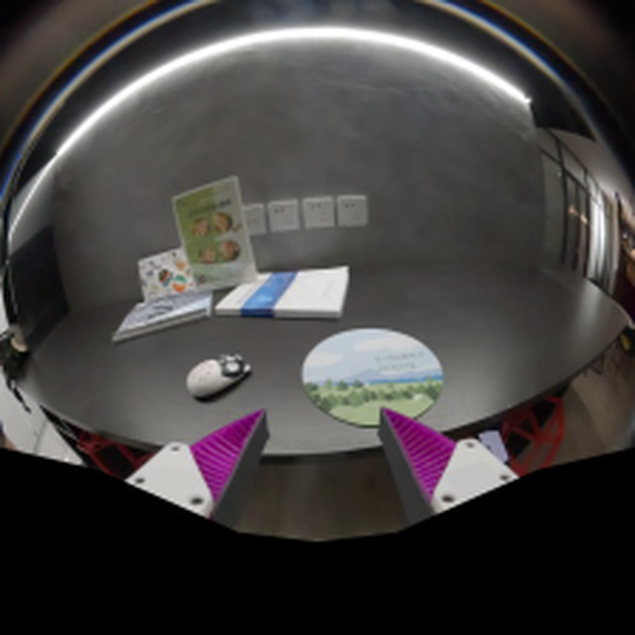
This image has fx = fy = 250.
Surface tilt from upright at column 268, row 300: 88°
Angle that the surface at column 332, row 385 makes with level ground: 1°
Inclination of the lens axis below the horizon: 28°
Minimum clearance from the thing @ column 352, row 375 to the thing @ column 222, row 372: 8.5 cm
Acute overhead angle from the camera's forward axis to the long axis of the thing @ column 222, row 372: 50°
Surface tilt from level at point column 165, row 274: 73°
